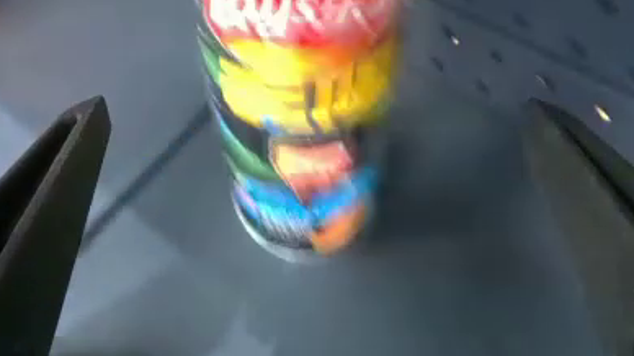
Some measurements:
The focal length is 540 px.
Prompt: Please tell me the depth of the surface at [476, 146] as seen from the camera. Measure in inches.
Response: 11.0 in

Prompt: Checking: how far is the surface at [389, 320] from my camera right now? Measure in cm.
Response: 24.0 cm

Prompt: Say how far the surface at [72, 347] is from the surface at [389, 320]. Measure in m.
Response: 0.135 m

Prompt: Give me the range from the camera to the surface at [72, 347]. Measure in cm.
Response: 22.7 cm

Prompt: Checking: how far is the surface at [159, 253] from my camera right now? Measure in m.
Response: 0.247 m

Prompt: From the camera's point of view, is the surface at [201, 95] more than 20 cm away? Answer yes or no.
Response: Yes

